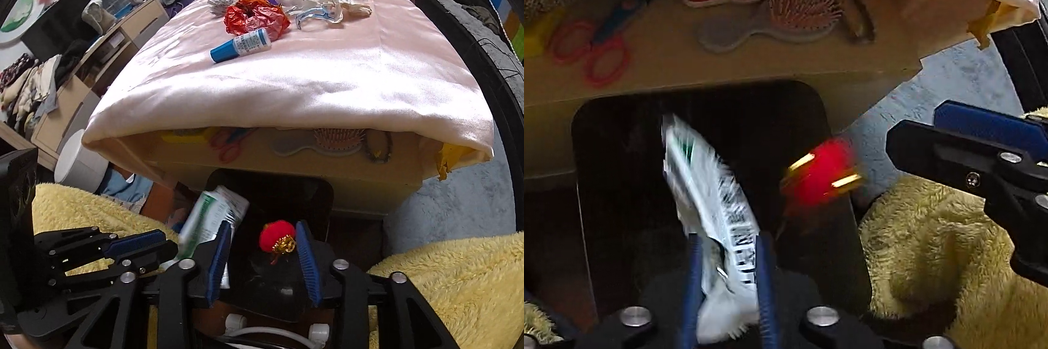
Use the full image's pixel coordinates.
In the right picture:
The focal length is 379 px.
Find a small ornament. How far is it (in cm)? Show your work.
Pixel: (823, 175)
Opposite edges: (784, 196), (854, 156)
Apparent size = √((854 − 784)² + (196 − 156)²) = 81 px
Real size ≈ 4.7 cm
Distance = focal length × real size / apparent size = 379 × 4.7 / 81 = 22.0 cm
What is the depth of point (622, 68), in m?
0.265
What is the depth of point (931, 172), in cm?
11.8
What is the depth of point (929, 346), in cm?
6.4
